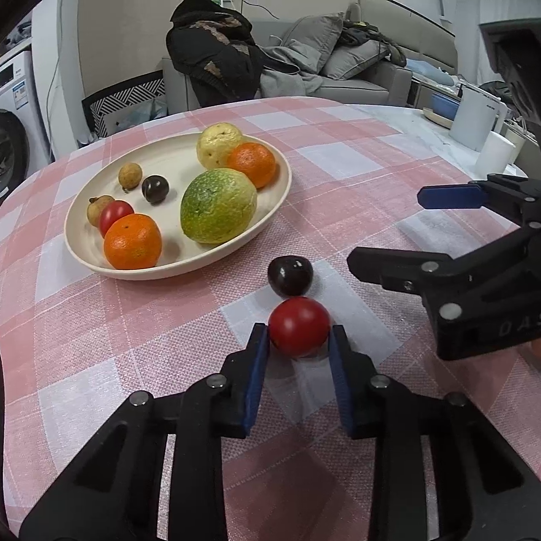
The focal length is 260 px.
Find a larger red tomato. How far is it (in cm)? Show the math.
Pixel: (299, 324)
Edge pixels: (278, 349), (319, 303)
Apparent span = √((319 − 278)² + (349 − 303)²) = 62 px
True span ≈ 2.9 cm
Depth = focal length × true span ÷ apparent span = 260 × 2.9 ÷ 62 = 12.2 cm
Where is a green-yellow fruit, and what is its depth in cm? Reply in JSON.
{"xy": [219, 200], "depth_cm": 14.0}
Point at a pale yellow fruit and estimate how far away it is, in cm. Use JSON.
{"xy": [219, 139], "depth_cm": 19.7}
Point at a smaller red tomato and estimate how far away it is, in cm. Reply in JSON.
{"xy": [116, 210], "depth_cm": 14.9}
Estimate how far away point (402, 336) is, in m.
0.141
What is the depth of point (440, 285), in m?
0.088
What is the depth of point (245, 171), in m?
0.193
